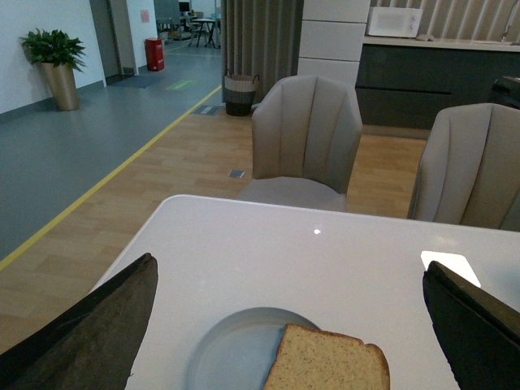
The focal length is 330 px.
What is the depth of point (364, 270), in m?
0.616
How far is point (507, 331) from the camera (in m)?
0.071
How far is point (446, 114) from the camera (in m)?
1.004
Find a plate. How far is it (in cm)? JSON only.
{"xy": [233, 357], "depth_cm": 44.0}
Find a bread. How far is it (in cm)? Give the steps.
Location: (314, 359)
Opposite edges: (276, 356), (383, 356)
Apparent size = 383 - 276 = 107 px
True size ≈ 13.3 cm
Distance from the camera = focal length · true size / apparent size = 330 · 13.3 / 107 = 41.0 cm
